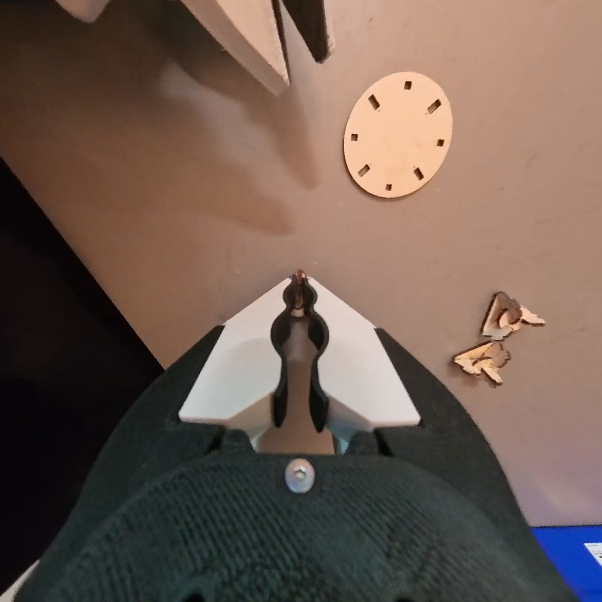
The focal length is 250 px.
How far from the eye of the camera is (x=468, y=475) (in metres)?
0.054

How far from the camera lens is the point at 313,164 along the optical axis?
0.439ft

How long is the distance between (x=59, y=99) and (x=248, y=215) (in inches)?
4.03

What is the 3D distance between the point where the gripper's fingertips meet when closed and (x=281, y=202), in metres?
0.044

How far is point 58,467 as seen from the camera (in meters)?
0.163

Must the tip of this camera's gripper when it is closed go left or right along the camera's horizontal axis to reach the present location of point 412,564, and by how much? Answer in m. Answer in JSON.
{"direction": "right", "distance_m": 0.017}

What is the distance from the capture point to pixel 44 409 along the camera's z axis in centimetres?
15.3

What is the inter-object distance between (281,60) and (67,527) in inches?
4.47

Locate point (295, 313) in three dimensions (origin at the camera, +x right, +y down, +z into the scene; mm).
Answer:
(-4, 8, 167)

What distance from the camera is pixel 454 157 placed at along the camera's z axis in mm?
132

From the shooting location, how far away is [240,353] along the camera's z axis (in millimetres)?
83

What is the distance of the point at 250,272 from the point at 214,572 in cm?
13.6

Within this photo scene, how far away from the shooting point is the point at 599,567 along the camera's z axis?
0.795 feet

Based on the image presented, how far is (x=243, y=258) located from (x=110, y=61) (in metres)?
0.107

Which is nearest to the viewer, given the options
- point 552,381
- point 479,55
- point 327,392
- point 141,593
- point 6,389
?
point 141,593

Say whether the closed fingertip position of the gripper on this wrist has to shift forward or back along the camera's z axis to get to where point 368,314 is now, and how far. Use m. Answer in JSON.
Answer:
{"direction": "forward", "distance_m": 0.018}

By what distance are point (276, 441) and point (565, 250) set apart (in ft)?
0.818

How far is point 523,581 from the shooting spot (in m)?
0.038

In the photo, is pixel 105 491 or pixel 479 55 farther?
pixel 479 55

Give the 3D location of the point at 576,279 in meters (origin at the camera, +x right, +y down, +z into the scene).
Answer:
(0.173, -0.013, 0.159)

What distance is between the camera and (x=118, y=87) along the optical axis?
12.1 cm

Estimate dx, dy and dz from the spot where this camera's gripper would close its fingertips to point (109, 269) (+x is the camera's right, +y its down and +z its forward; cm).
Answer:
(-12.1, -0.6, 0.6)

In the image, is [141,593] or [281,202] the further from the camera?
[281,202]

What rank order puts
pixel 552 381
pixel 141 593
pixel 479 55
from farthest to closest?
pixel 552 381 → pixel 479 55 → pixel 141 593

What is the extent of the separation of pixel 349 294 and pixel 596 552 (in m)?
0.378

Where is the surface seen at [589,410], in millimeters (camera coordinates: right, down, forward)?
(233, 89, 204)

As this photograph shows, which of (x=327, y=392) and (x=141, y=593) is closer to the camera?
(x=141, y=593)
